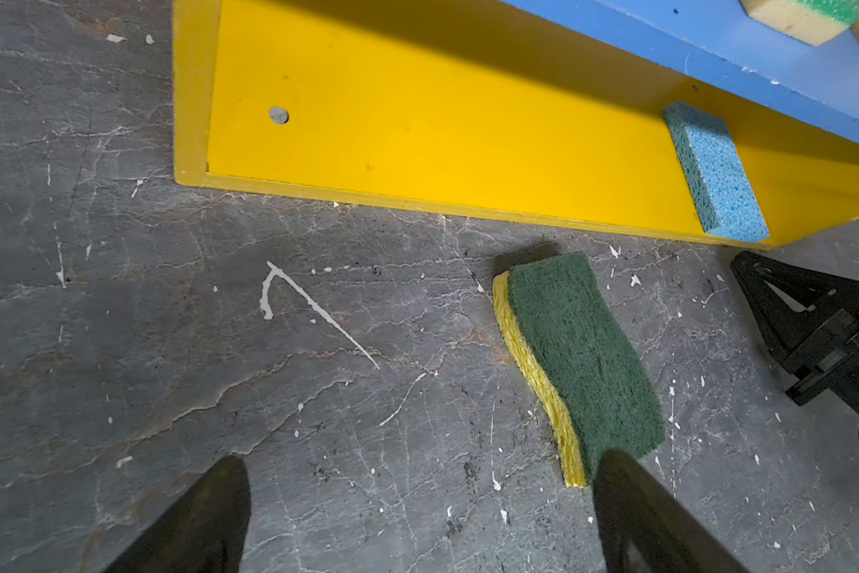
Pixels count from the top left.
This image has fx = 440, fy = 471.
fingertips → the wavy dark-green sponge near 580,365: 0.167m
